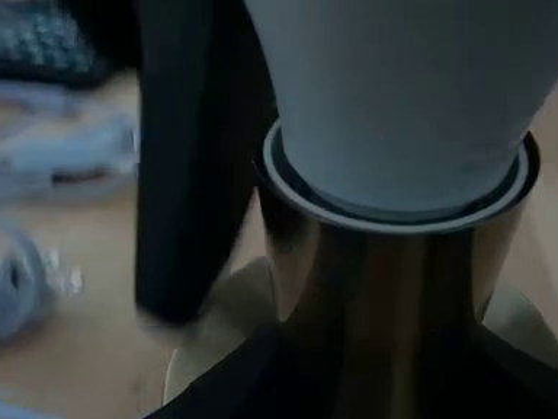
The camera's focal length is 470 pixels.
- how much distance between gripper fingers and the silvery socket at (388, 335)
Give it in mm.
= 38
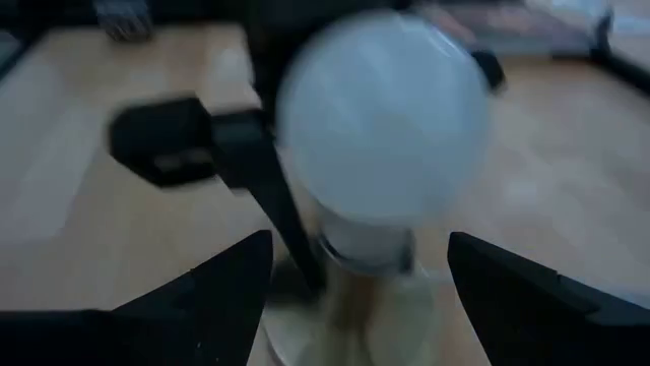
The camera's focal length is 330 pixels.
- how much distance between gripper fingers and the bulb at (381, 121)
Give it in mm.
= 44
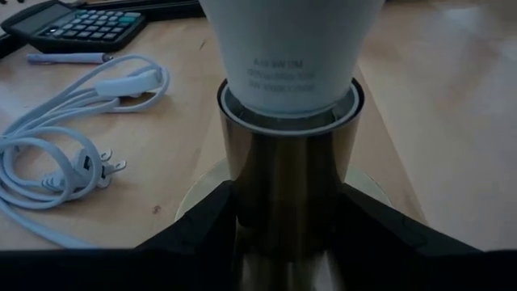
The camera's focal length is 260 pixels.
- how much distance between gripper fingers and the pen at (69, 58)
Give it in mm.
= 336
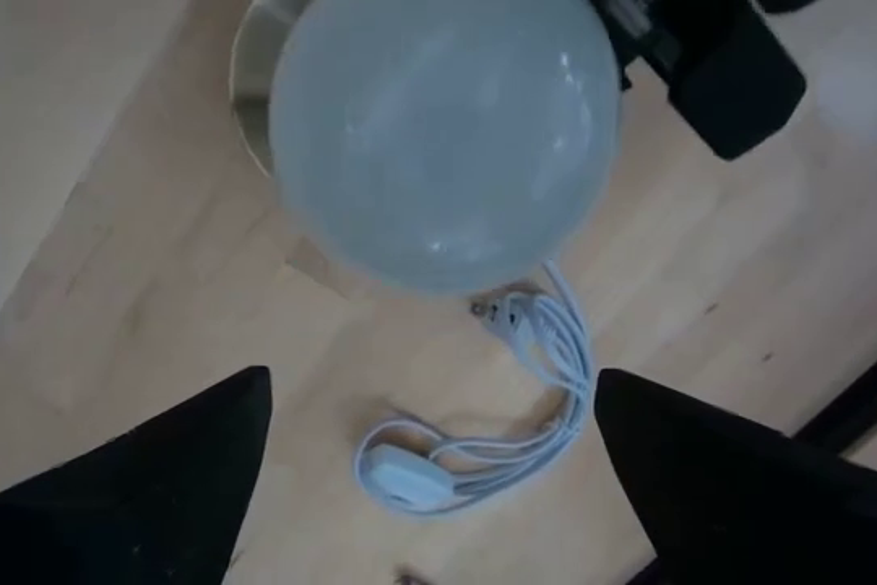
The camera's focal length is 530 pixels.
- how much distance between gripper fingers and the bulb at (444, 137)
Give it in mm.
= 49
